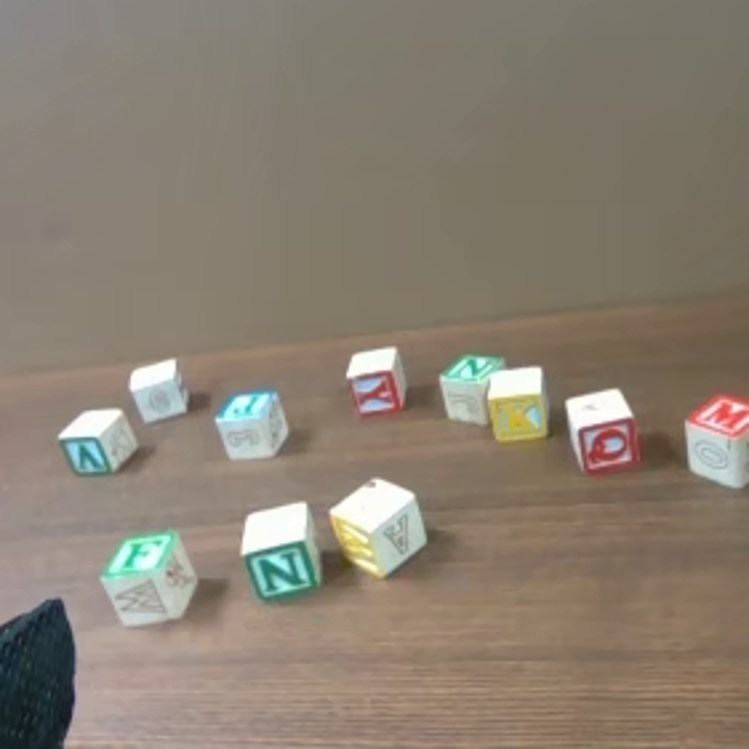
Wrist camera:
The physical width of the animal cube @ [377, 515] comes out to 4.3 centimetres.
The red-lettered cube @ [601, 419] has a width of 3.4 centimetres.
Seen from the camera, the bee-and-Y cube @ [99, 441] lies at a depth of 53.5 centimetres.
